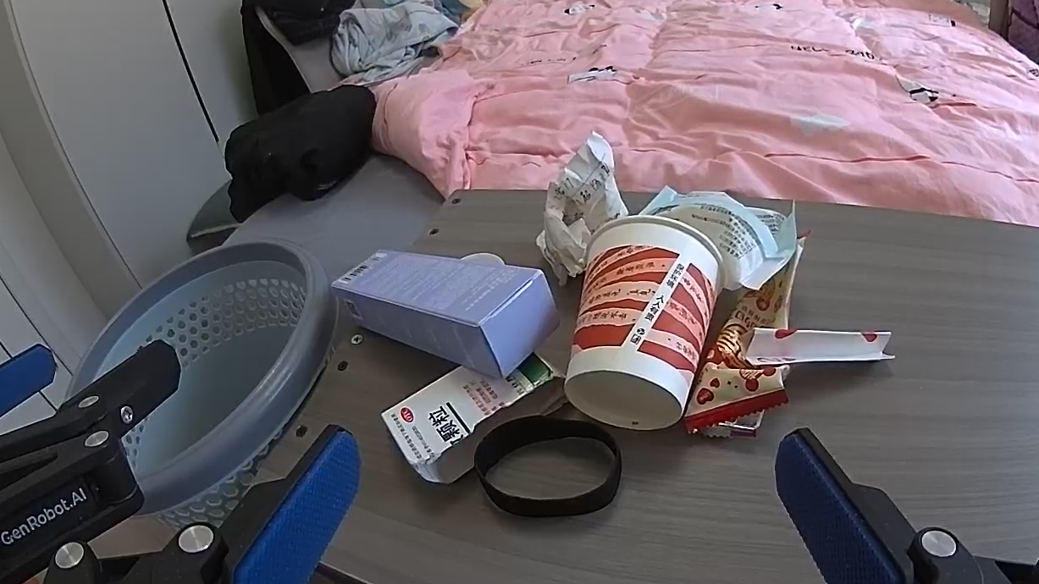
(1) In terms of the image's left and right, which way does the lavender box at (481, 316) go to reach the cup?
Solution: right
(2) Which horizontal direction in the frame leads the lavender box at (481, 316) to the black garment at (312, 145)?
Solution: left
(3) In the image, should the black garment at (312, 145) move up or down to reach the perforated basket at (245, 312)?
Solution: down
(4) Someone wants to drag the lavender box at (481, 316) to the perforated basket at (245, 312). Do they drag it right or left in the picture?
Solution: left
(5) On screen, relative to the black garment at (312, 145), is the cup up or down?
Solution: down
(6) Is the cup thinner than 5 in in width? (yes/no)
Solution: yes
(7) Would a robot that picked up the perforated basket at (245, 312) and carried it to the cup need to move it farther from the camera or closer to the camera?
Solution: closer
